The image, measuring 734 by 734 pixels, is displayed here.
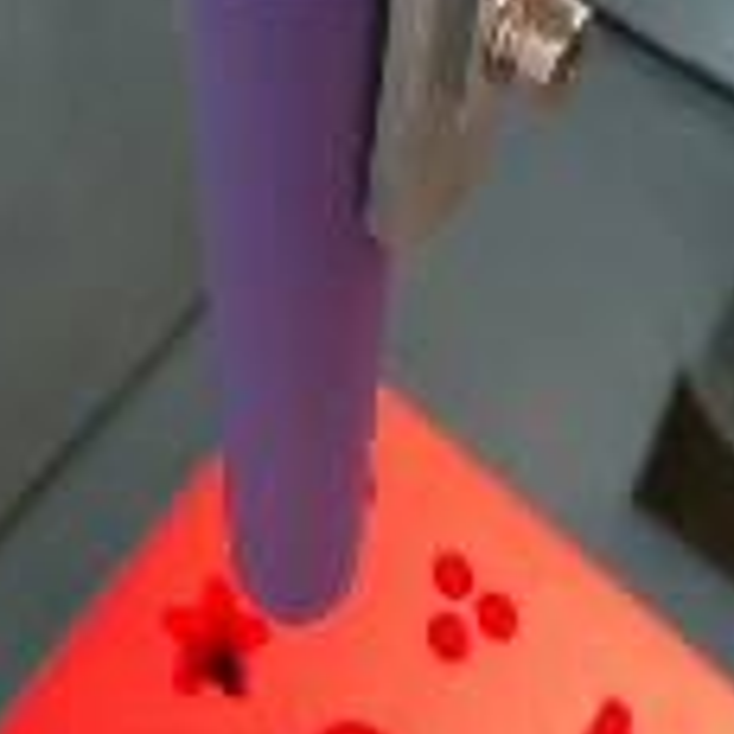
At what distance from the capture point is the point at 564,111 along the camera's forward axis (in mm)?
601

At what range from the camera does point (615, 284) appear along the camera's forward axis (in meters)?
0.541

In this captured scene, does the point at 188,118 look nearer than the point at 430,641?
No

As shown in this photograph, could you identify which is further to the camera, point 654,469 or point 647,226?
point 647,226

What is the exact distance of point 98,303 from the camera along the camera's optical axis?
0.470 m

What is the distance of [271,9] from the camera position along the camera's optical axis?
0.119 meters

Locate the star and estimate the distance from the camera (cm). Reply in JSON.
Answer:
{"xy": [220, 641], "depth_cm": 40.2}

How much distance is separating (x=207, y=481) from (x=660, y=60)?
0.373 metres

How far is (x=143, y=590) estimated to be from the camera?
1.261ft

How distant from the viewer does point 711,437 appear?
1.409 feet

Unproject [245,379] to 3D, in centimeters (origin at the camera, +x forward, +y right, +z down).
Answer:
(18.0, -2.2, 0.2)

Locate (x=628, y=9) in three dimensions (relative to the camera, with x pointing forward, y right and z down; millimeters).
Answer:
(627, 160, -166)

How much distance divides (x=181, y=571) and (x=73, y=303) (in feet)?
0.420

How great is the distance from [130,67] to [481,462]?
0.222m

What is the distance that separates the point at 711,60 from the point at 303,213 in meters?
0.525

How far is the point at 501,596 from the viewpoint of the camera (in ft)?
1.304

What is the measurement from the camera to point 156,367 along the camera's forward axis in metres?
0.493

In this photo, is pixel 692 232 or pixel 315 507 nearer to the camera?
pixel 315 507
